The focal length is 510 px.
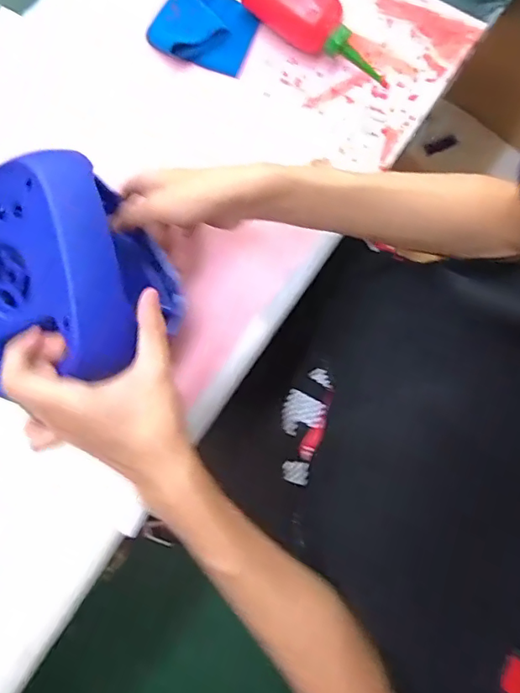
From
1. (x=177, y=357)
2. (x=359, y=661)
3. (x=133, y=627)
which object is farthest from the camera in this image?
(x=133, y=627)

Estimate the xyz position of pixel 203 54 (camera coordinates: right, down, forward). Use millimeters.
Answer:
(-57, -298, 479)

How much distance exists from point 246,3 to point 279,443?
1.541 ft

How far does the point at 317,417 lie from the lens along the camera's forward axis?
1.924ft

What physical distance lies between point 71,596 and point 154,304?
27.3cm

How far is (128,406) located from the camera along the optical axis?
32.9cm

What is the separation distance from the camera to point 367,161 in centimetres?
49.8

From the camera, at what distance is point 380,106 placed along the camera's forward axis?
500mm

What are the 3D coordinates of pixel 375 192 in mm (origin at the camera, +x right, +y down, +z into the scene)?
(90, -122, 395)

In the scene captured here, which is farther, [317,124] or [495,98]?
[495,98]

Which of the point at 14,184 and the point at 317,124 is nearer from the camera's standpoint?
the point at 14,184

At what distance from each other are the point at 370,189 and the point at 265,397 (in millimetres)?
285

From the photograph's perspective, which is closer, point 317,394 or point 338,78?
point 338,78

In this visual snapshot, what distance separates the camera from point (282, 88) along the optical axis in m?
0.494

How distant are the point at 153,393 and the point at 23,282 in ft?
0.422

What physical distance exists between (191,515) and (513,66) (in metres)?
1.144

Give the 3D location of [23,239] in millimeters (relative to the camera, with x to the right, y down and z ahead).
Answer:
(-166, -76, 342)

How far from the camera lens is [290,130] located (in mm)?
503

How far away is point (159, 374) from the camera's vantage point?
13.38 inches

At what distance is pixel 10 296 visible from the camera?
0.367 metres

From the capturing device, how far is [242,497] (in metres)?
0.595

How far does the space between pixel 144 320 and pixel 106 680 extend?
1.327m

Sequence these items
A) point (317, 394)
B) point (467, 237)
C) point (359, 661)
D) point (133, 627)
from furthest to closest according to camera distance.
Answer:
point (133, 627)
point (317, 394)
point (467, 237)
point (359, 661)
